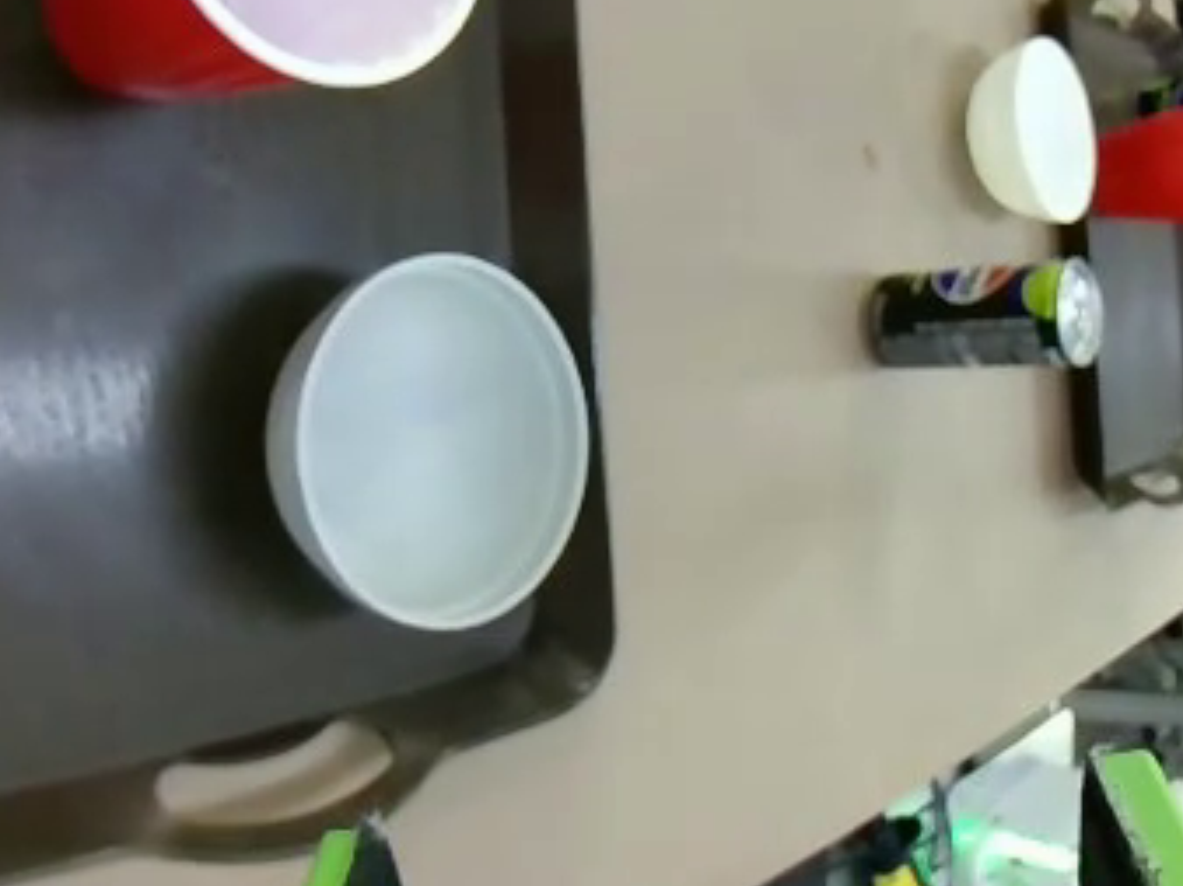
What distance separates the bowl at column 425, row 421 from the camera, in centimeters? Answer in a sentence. From the viewpoint of this photo, the bowl at column 425, row 421 is 43.2 cm away.
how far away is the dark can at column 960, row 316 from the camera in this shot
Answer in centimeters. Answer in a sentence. The dark can at column 960, row 316 has a depth from the camera of 62.5 cm.
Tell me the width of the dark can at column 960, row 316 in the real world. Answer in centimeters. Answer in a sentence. The span of the dark can at column 960, row 316 from edge to edge is 5.0 cm.
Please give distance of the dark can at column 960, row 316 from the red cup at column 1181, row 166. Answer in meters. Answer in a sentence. The segment joining the dark can at column 960, row 316 and the red cup at column 1181, row 166 has a length of 0.366 m.
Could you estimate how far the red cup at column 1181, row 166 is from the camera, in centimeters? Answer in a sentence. Along the camera's viewing axis, the red cup at column 1181, row 166 is 88.1 cm out.
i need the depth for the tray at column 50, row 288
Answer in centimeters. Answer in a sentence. Measured from the camera, the tray at column 50, row 288 is 34.6 cm away.
